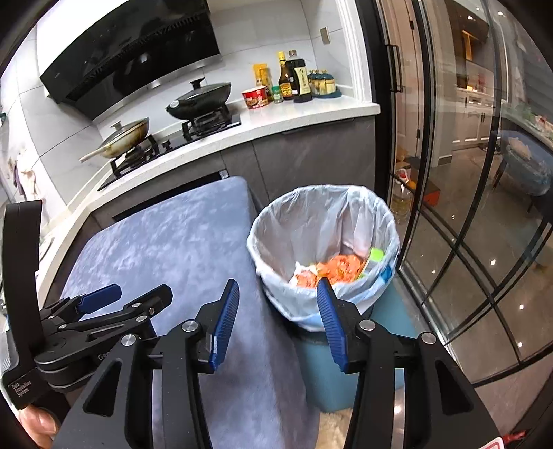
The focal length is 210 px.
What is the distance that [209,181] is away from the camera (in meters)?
0.783

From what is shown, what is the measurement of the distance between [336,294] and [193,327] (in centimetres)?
21.5

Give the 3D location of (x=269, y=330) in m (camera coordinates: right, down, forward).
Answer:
(-0.011, 0.128, 0.259)

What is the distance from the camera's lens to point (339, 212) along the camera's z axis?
43.6 centimetres

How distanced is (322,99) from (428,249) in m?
0.824

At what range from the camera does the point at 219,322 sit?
83 millimetres

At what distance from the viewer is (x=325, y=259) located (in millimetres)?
530

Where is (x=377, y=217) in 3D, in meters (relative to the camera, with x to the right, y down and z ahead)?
(0.180, -0.027, 0.357)

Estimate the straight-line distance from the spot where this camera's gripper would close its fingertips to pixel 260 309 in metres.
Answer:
0.160

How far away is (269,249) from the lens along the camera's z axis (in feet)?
1.350

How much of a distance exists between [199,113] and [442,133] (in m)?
0.940

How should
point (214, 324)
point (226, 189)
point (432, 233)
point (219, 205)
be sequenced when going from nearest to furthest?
point (214, 324), point (219, 205), point (226, 189), point (432, 233)

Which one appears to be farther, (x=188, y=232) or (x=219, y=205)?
(x=219, y=205)

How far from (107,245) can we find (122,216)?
13.45 inches

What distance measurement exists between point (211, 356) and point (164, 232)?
1.501ft

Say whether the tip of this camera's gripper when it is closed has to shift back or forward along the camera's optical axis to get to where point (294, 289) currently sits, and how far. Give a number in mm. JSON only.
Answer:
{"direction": "forward", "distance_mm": 136}

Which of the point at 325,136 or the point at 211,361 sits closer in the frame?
the point at 211,361

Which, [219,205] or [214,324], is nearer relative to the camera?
[214,324]

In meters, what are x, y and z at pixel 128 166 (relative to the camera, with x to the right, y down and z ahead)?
(-0.732, -0.324, 0.830)

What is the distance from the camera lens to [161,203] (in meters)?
0.572

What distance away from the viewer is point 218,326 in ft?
0.264

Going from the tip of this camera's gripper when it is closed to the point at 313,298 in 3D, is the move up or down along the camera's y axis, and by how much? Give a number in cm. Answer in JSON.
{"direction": "down", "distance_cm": 4.7}

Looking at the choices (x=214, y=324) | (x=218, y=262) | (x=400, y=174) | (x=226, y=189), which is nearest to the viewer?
(x=214, y=324)

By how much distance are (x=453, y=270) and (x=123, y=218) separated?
4.558ft

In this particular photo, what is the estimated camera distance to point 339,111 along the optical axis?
675 mm

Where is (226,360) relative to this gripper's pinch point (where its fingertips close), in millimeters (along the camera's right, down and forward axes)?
(-63, 120, 94)

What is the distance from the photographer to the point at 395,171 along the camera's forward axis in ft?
2.976
